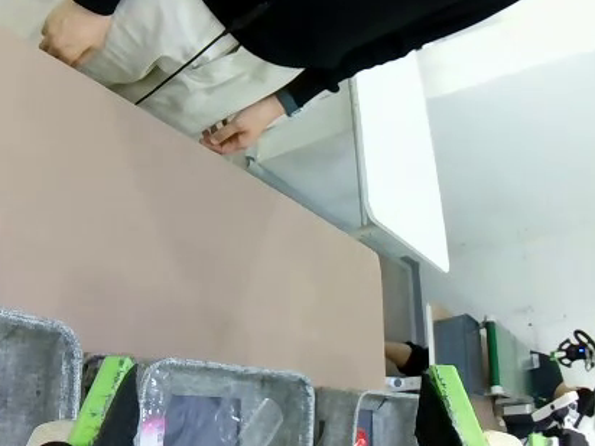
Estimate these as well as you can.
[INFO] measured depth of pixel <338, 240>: 3.4 ft
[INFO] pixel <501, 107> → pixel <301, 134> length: 3.0 ft
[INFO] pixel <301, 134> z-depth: 8.0 ft
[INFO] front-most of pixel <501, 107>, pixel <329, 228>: pixel <329, 228>
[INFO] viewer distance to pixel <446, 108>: 7.2 ft
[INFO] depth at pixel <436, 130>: 7.7 ft
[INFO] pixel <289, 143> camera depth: 8.1 ft
